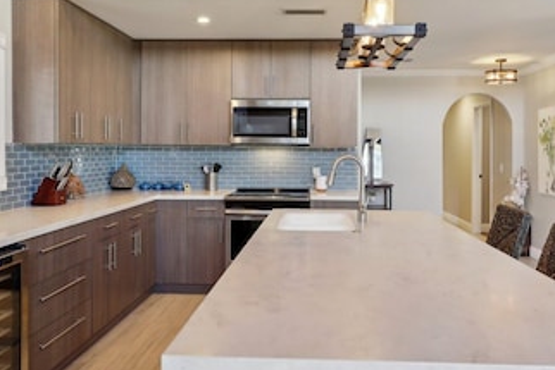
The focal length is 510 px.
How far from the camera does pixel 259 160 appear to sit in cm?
515

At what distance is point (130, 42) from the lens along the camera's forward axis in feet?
15.5

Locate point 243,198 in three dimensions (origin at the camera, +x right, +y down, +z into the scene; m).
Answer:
(-0.29, 0.11, 4.53)

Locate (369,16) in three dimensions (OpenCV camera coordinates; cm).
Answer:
(41, -76, 223)

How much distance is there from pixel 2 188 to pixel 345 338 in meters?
2.99

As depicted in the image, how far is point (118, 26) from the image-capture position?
4.31 m

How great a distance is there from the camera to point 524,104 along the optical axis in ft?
22.4

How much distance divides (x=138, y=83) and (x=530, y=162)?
4931 mm

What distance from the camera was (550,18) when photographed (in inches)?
157

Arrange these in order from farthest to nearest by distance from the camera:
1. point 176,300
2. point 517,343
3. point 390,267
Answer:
point 176,300 > point 390,267 > point 517,343

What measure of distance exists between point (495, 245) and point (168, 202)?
2792 mm

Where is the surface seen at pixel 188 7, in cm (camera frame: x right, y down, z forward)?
(-65, -132, 370)

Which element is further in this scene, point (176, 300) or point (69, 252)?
point (176, 300)

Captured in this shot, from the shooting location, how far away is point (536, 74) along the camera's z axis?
6.37m

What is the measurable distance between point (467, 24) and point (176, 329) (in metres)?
3.39

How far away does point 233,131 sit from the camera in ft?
15.7

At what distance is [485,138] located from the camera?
28.3 feet

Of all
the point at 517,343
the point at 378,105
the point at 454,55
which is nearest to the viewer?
the point at 517,343

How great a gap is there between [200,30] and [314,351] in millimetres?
3815

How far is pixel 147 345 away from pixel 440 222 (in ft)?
6.86

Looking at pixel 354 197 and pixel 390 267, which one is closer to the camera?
pixel 390 267

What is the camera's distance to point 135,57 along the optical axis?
15.8 feet

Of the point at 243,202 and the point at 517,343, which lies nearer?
the point at 517,343
